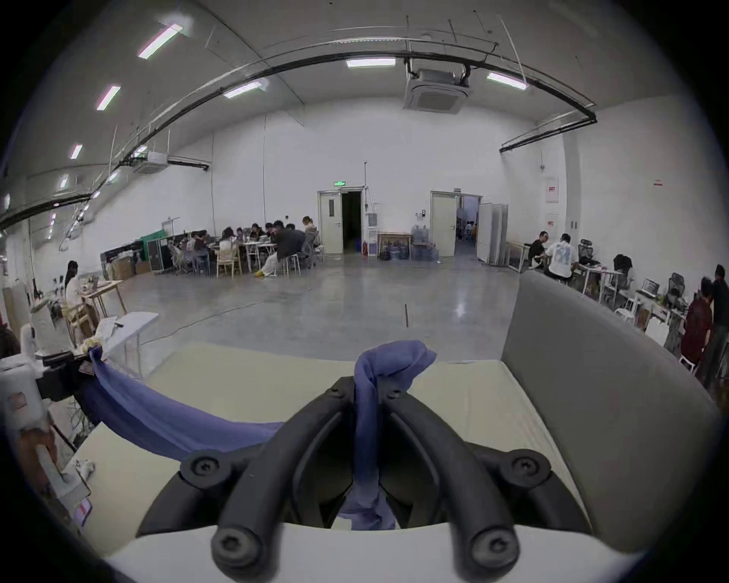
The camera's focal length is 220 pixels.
Question: pixel (290, 385) vs pixel (407, 103), which is further away
Answer: pixel (407, 103)

Question: pixel (216, 268) vs pixel (238, 383), which is further away
Answer: pixel (216, 268)

Question: pixel (217, 271) vs pixel (475, 358), which is further away
Answer: pixel (217, 271)

Question: need distance pixel (290, 385) to pixel (475, 358)
Answer: 1.69 m

Question: What's the z-distance of pixel (275, 409) from the camera?
Answer: 0.75 m

Question: how far between pixel (275, 409) and pixel (238, 383)
Answer: 0.27 m

